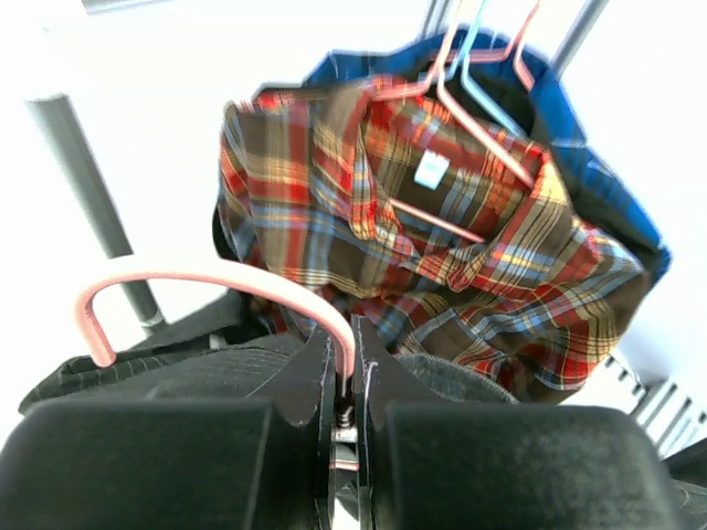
Camera distance of the spot at (x=462, y=494) in metres? Answer in JSON.
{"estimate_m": 0.035}

How far does the spot at (x=305, y=210) lie from the point of view of this shot in metres? Answer in JSON.
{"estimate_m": 0.424}

Which is nearer in depth, the spot at (x=40, y=189) or the spot at (x=294, y=382)? Answer in JSON.
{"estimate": "spot at (x=294, y=382)"}

Please report the distance between the lens and the spot at (x=160, y=56). I need it in metres. Answer in JSON.
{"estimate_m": 0.522}

which one closer to camera, the spot at (x=619, y=128) or the spot at (x=429, y=327)? Answer in JSON.
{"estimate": "spot at (x=429, y=327)"}

